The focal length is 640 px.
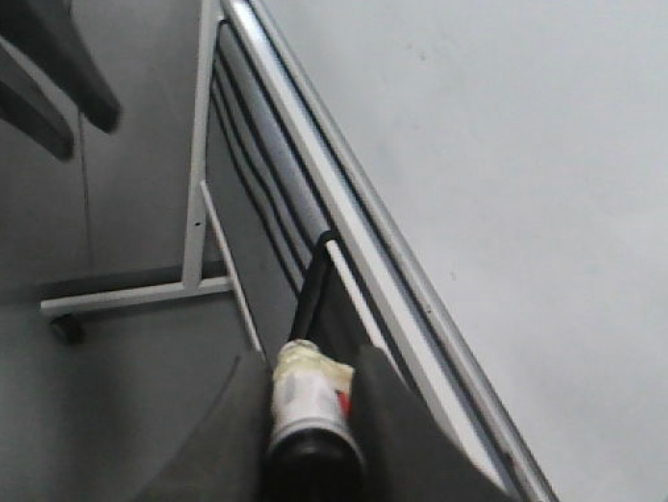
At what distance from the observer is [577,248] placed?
0.314 meters

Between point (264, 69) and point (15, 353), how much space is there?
0.854 m

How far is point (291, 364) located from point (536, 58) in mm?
254

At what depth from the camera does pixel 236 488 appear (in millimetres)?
73

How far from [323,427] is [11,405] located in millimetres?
1238

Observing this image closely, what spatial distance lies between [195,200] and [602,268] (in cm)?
90.5

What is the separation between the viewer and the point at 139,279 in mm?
1278

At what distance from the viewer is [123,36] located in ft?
2.896

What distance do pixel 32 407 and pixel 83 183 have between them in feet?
1.402

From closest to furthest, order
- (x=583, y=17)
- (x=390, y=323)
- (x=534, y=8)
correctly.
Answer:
(x=583, y=17) → (x=534, y=8) → (x=390, y=323)

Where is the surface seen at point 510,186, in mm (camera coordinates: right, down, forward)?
(95, -35, 352)

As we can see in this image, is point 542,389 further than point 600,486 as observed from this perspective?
Yes

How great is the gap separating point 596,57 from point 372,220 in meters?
0.263

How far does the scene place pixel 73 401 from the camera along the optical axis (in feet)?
3.891

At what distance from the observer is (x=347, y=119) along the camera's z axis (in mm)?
530

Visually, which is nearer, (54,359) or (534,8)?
(534,8)

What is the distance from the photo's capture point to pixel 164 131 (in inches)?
40.36

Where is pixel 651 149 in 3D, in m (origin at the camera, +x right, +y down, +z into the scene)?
(0.130, -0.042, 0.269)

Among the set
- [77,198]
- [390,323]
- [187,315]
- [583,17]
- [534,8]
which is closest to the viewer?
[583,17]

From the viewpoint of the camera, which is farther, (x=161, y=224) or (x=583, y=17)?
(x=161, y=224)

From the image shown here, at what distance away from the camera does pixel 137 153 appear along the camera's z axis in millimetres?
1039

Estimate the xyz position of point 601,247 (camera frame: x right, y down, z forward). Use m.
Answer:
(0.122, -0.002, 0.301)

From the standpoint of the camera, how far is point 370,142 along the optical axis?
0.495 metres
